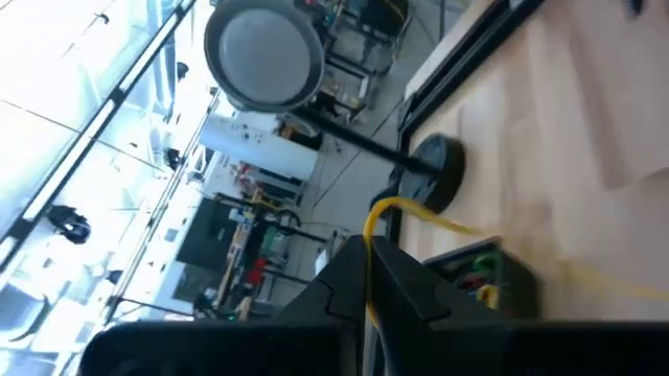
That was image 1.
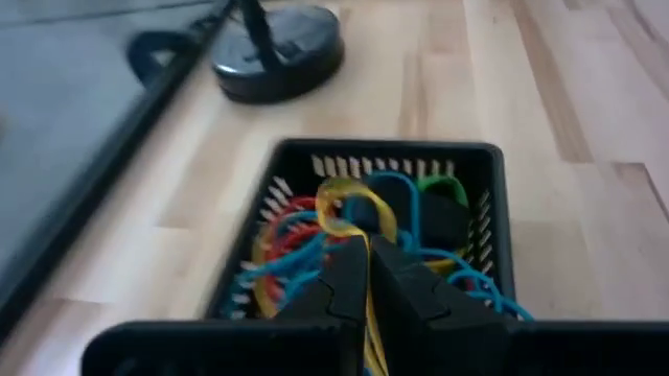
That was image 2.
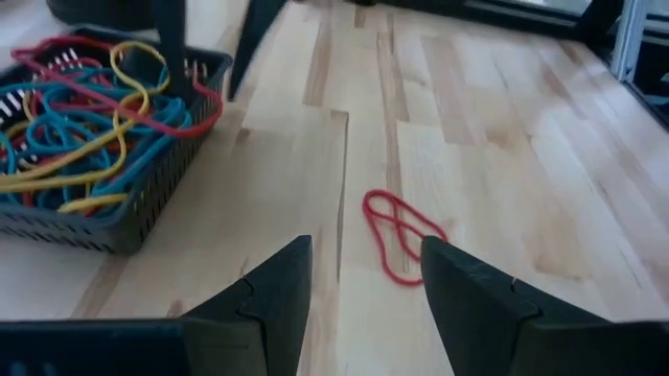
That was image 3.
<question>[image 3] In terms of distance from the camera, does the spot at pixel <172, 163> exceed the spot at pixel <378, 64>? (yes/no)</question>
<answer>No.</answer>
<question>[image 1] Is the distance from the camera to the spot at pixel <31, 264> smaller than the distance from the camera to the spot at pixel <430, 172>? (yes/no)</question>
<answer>No.</answer>
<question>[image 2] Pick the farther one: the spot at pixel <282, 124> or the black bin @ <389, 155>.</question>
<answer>The spot at pixel <282, 124>.</answer>
